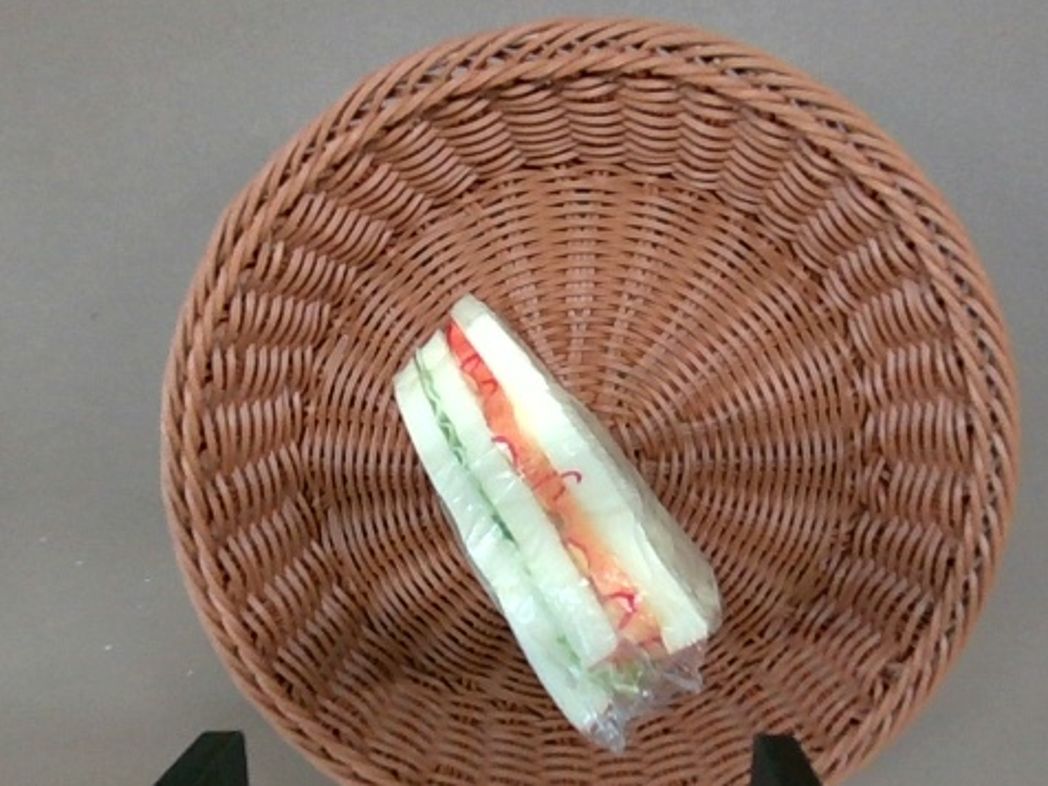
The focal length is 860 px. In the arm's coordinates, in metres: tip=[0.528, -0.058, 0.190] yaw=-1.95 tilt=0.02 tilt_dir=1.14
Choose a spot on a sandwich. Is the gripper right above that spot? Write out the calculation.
Sandwich: pixel (553, 520)
Spot straight below the gripper: (529, 615)
Offset right in the picture ~ 0.007 m
Offset up in the picture ~ 0.024 m
Picture right, in the arm's axes = (cos(yaw), sin(yaw)) = (cos(-1.95), sin(-1.95)) = (-0.370, -0.929)
Picture up, in the arm's axes = (-sin(yaw), cos(yaw)) = (0.929, -0.370)
Move = offset right * picture right + offset up * picture up = 0.007 * (-0.370, -0.929) + 0.024 * (0.929, -0.370) = (0.020, -0.015) m
Target = tip + move = (0.528, -0.058) + (0.020, -0.015) = (0.548, -0.073) m
Distance to move = sqrt(0.020**2 + (-0.015)**2) = 0.025 m
Lined up (within 0.02 m)? 0.025 >= 0.02, so no
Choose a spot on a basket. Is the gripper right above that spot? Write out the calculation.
Basket: pixel (831, 329)
Spot straight below the gripper: (529, 615)
Offset right in the picture ~ 0.109 m
Offset up in the picture ~ 0.078 m
Picture right, in the arm's axes = (cos(yaw), sin(yaw)) = (cos(-1.95), sin(-1.95)) = (-0.370, -0.929)
Picture up, in the arm's axes = (-sin(yaw), cos(yaw)) = (0.929, -0.370)
Move = offset right * picture right + offset up * picture up = 0.109 * (-0.370, -0.929) + 0.078 * (0.929, -0.370) = (0.032, -0.130) m
Target = tip + move = (0.528, -0.058) + (0.032, -0.130) = (0.560, -0.188) m
Distance to move = sqrt(0.032**2 + (-0.130)**2) = 0.134 m
Lined up (within 0.02 m)? 0.134 >= 0.02, so no
